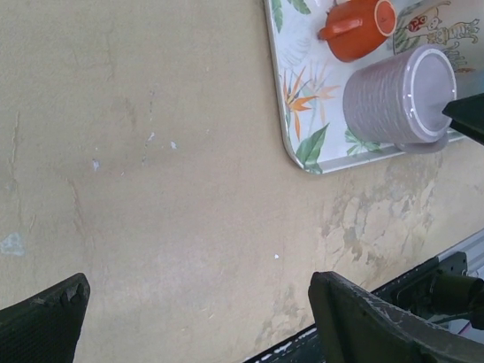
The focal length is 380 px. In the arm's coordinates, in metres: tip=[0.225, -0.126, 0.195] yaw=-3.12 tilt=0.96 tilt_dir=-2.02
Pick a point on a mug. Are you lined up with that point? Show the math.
Mug: pixel (360, 21)
Spot straight below the gripper: (89, 244)
Gap right in the picture: about 0.257 m
Gap up in the picture: about 0.227 m
Picture right, in the arm's axes = (cos(yaw), sin(yaw)) = (cos(-3.12), sin(-3.12)) = (-1.000, -0.022)
Picture up, in the arm's axes = (-sin(yaw), cos(yaw)) = (0.022, -1.000)
Move = gap right * picture right + gap up * picture up = 0.257 * (-1.000, -0.022) + 0.227 * (0.022, -1.000) = (-0.252, -0.233) m
Goal = tip + move = (0.225, -0.126) + (-0.252, -0.233) = (-0.027, -0.359) m
Distance to move = sqrt((-0.252)^2 + (-0.233)^2) = 0.343 m
Lined up (within 0.02 m)? 0.343 >= 0.02, so no
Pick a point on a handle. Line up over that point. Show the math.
Handle: pixel (337, 28)
Spot straight below the gripper: (89, 244)
Gap right in the picture: about 0.242 m
Gap up in the picture: about 0.222 m
Picture right, in the arm's axes = (cos(yaw), sin(yaw)) = (cos(-3.12), sin(-3.12)) = (-1.000, -0.022)
Picture up, in the arm's axes = (-sin(yaw), cos(yaw)) = (0.022, -1.000)
Move = gap right * picture right + gap up * picture up = 0.242 * (-1.000, -0.022) + 0.222 * (0.022, -1.000) = (-0.237, -0.227) m
Goal = tip + move = (0.225, -0.126) + (-0.237, -0.227) = (-0.012, -0.353) m
Distance to move = sqrt((-0.237)^2 + (-0.227)^2) = 0.328 m
Already lined up (within 0.02 m)? 0.328 >= 0.02, so no
